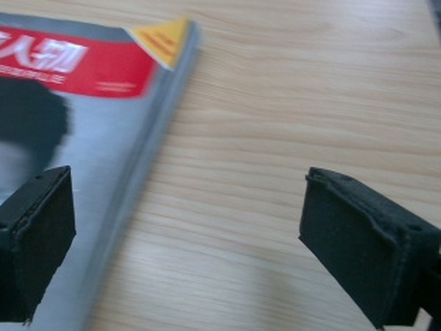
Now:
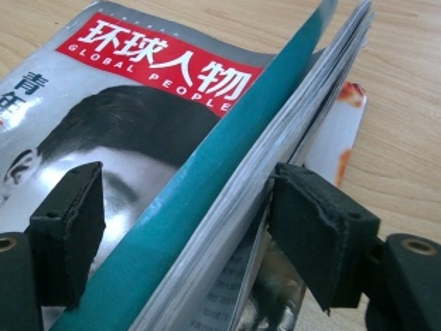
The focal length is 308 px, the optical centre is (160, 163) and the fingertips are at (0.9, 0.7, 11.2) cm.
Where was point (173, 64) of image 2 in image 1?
[11, 51]
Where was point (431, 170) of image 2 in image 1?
[236, 96]
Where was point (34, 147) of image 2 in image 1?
out of view
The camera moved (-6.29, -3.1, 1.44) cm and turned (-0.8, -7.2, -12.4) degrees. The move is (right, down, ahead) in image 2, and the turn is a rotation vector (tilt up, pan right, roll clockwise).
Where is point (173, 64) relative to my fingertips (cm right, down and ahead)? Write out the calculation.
In image 1: (11, 51)
Lens distortion: small
Corrected for the turn = (11, 51) rotated by (0.8, 7.2, 12.4) degrees = (82, 27)
Parallax in x = 82 - 173 = -91 px
Pixels from centre = 82 - 160 = -78 px
Depth = (focal length × move right - pixels from centre × move ahead) / parallax = (308 × (-6.29) - (-78) × 1.44) / (-91) = (-1937.32 - (-112.32)) / (-91) = -1825 / (-91) = 20.1 cm
Right of the camera = (x - centre x) × depth / focal length = (173 - 160) × 20.1 / 308 = 0.8 cm
Down from the camera = (y - centre y) × depth / focal length = (64 - 163) × 20.1 / 308 = -6.5 cm
From the fingertips = (right, down, depth) - fingertips = (0.8, -6.5, 20.1) - (0.9, 0.7, 11.2) = (-0.1, -7.2, 8.9) cm
Would the fingertips close on that exact spot? no
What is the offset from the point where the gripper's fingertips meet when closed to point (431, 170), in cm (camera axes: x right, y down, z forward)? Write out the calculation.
In image 1: (236, 96)
Lens distortion: small
Corrected for the turn = (236, 96) rotated by (0.8, 7.2, 12.4) degrees = (293, 112)
Parallax in x = 293 - 431 = -138 px
Pixels from centre = 293 - 160 = 133 px
Depth = (focal length × move right - pixels from centre × move ahead) / parallax = (308 × (-6.29) - 133 × 1.44) / (-138) = (-1937.32 - 191.52) / (-138) = -2128.84 / (-138) = 15.4 cm
Right of the camera ≈ 13.7 cm
Down from the camera ≈ 0.3 cm
From the fingertips = (right, down, depth) - fingertips = (13.7, 0.3, 15.4) - (0.9, 0.7, 11.2) = (12.8, -0.4, 4.2) cm
Would the fingertips close on that exact spot? no
